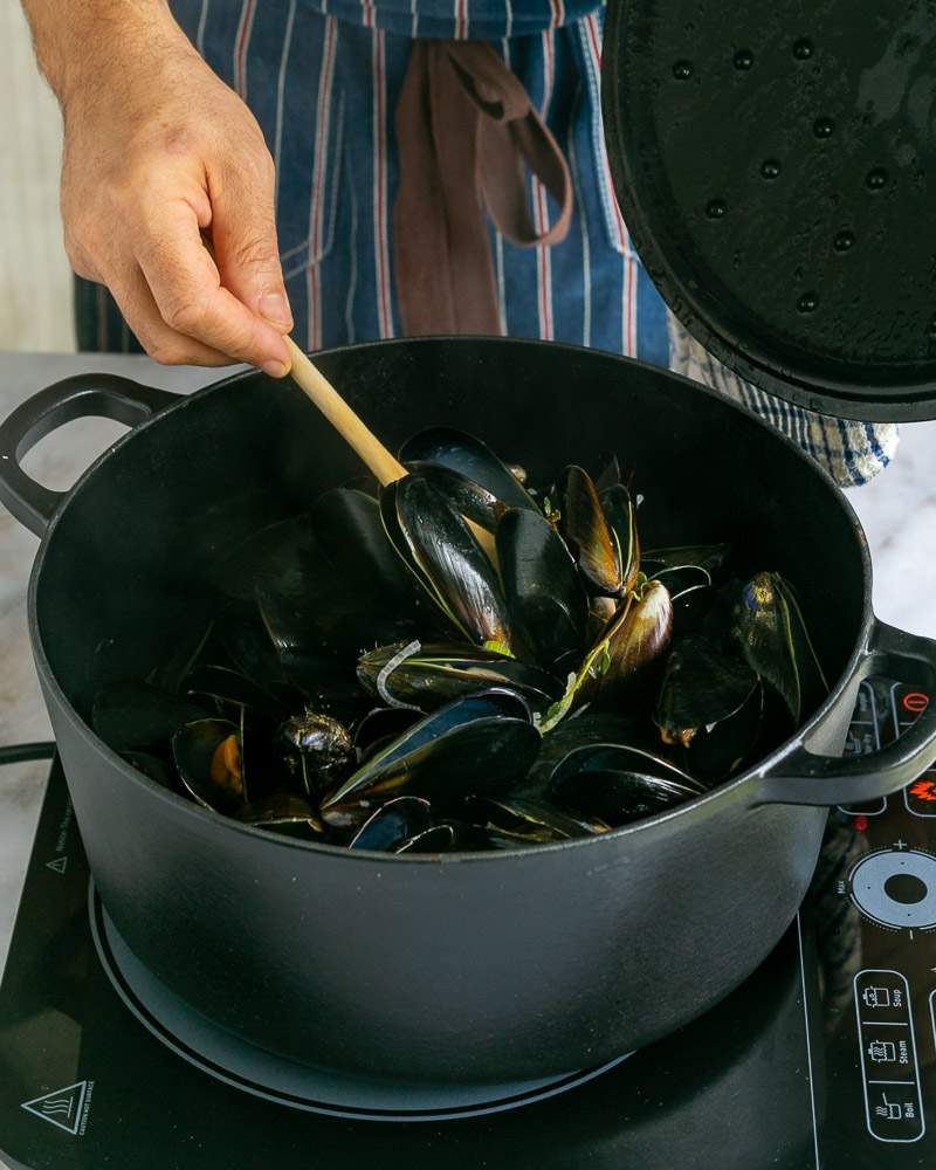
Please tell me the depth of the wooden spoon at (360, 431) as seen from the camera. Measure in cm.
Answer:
82.6 centimeters.
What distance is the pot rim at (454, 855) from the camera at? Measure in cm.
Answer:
62.8 centimeters.
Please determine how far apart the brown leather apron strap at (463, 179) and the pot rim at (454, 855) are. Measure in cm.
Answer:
50.5 centimeters.
